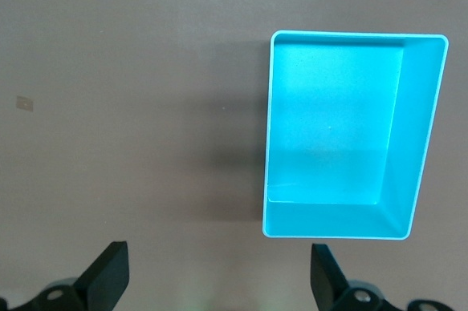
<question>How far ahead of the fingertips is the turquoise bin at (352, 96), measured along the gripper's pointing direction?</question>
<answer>15.2 inches from the fingertips.</answer>
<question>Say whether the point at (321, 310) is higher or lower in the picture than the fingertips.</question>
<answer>In the picture, the point at (321, 310) appears lower than the fingertips.</answer>
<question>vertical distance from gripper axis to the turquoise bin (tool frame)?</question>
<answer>Moving 3.5 inches up aligns it.</answer>
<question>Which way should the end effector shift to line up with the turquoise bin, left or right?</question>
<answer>Going by the photo, right.</answer>
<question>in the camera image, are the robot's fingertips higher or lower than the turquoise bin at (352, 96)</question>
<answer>The robot's fingertips are lower in the camera image.</answer>
